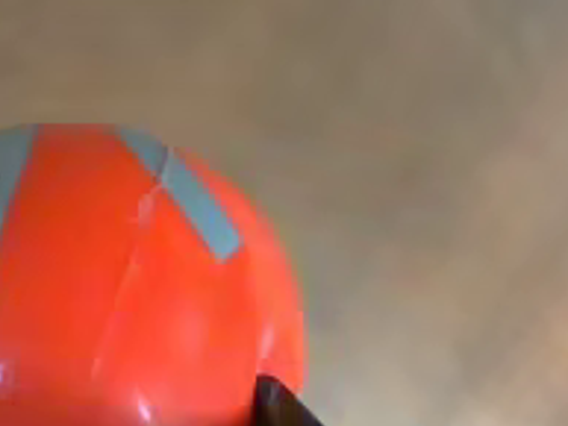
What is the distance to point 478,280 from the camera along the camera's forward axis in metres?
0.214

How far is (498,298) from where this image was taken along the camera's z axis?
0.712 ft

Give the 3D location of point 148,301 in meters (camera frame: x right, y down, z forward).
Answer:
(-0.012, 0.008, 0.083)

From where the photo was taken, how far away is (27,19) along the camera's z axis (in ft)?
0.576

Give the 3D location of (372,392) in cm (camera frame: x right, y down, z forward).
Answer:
(1.7, 3.8, 22.3)

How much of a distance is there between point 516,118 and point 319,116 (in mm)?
38

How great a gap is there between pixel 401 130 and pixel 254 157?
0.029 m

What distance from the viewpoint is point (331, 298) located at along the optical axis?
211 mm

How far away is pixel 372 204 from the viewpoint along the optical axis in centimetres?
20.4

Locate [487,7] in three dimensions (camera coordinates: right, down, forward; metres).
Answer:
(0.037, -0.039, 0.189)

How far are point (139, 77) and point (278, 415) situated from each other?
4.33 inches

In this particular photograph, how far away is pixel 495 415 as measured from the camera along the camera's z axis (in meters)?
0.230

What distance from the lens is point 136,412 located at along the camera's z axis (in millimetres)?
80

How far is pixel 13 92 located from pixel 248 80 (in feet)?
0.152

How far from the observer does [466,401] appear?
22.7 cm

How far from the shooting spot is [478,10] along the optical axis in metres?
0.189
